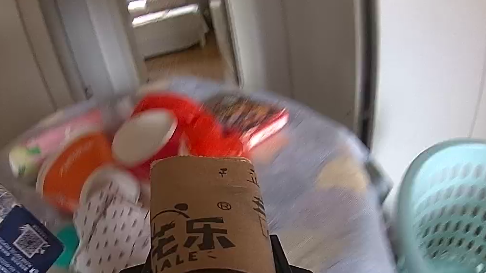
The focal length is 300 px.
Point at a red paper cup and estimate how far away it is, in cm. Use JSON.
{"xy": [147, 137], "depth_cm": 21.4}
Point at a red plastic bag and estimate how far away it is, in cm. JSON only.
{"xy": [210, 130], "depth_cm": 24.7}
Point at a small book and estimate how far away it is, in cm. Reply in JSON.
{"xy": [253, 116], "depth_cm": 29.8}
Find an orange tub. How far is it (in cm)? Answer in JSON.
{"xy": [75, 169], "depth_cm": 25.9}
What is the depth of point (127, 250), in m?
0.195
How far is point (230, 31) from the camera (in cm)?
96.2
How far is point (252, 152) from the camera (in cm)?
28.3
